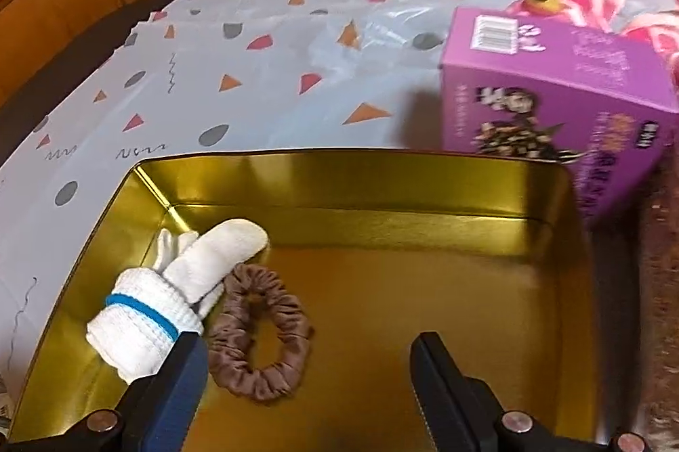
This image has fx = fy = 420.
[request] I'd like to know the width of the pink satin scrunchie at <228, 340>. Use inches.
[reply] 2.0 inches
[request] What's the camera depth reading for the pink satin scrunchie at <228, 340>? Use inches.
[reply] 8.3 inches
